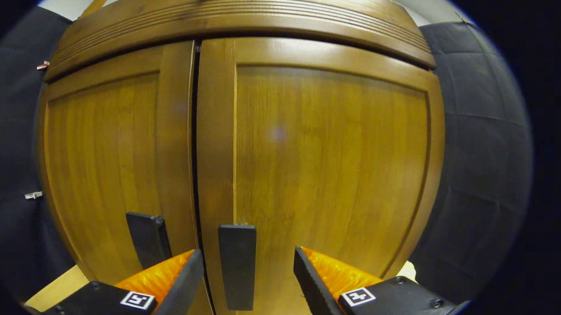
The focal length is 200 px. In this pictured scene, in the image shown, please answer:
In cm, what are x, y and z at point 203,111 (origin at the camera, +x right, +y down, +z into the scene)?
(-6.2, -4.4, 14.6)

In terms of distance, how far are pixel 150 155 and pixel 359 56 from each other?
0.225 m

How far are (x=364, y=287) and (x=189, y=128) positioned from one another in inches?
6.98

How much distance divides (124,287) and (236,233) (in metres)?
0.099

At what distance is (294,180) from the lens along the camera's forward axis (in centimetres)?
16.4

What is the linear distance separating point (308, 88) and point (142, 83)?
0.495 feet

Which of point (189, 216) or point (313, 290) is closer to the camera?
point (313, 290)

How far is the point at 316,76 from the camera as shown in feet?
0.502

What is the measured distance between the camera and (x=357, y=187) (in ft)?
0.566

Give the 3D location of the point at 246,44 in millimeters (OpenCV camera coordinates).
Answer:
(-25, -113, 141)

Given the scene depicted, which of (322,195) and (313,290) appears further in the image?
(322,195)

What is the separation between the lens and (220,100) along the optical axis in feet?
0.481

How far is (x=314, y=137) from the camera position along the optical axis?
0.161m

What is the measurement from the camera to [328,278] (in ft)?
0.294

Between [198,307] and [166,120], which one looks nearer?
[166,120]

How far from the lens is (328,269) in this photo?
102 millimetres

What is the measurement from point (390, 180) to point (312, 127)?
103 mm

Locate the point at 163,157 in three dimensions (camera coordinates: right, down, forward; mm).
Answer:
(-104, -1, 151)

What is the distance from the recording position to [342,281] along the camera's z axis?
8.4cm

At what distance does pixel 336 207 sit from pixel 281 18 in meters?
0.210

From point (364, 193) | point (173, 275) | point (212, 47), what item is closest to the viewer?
point (173, 275)

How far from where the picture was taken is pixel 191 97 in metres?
0.148

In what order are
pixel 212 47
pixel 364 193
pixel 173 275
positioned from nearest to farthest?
pixel 173 275 → pixel 212 47 → pixel 364 193
